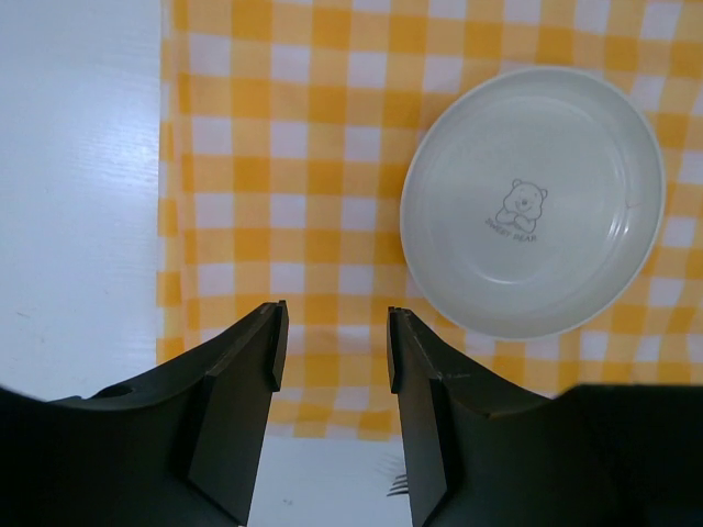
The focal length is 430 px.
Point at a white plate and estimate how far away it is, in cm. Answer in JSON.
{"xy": [533, 202], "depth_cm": 32.9}
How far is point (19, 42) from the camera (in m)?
0.28
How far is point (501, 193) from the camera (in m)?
0.33
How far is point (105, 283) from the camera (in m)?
0.32
